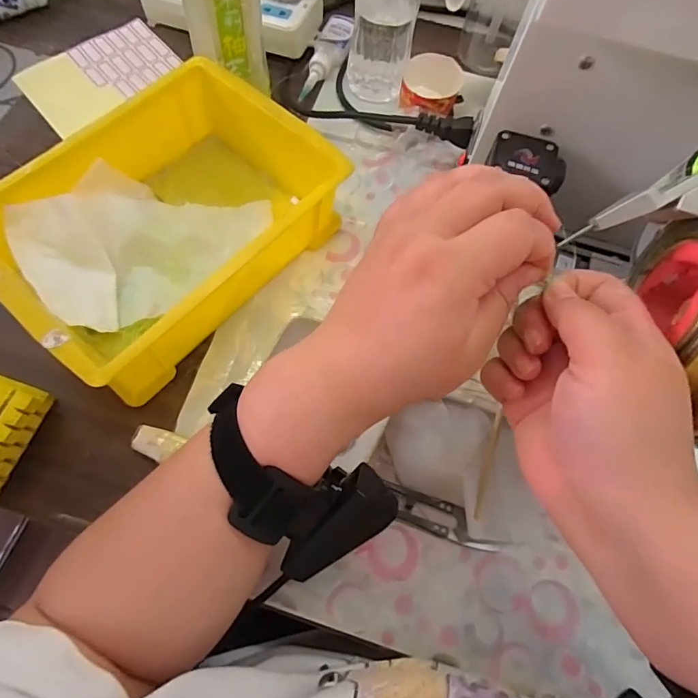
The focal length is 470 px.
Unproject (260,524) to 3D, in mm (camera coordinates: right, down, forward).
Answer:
(-43, 84, 229)

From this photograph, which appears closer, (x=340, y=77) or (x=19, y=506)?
(x=19, y=506)

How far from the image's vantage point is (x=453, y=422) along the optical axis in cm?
33.5

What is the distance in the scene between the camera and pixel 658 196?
0.723 feet

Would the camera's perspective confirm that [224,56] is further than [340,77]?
No

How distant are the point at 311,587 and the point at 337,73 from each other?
478 millimetres

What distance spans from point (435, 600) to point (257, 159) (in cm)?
37.3

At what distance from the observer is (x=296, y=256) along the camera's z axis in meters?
0.398

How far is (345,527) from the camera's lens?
261mm

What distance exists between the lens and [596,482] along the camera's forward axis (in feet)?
0.628

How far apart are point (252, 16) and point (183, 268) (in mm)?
209

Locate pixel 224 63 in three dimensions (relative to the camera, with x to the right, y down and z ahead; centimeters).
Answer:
(-10.5, -24.2, 38.1)

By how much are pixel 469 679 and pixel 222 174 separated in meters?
0.403

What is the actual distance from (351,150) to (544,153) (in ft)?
0.648

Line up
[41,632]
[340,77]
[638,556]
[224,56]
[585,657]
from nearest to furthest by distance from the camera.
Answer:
1. [638,556]
2. [41,632]
3. [585,657]
4. [224,56]
5. [340,77]

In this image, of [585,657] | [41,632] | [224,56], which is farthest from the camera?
[224,56]

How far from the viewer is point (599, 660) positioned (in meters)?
0.311

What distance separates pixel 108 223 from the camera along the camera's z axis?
354mm

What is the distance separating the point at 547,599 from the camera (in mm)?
322

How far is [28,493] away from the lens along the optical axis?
1.055 feet

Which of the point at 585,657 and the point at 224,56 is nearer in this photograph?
the point at 585,657

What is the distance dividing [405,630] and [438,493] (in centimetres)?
8.6

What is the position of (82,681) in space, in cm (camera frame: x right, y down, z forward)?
(-11.2, 13.9, 19.7)
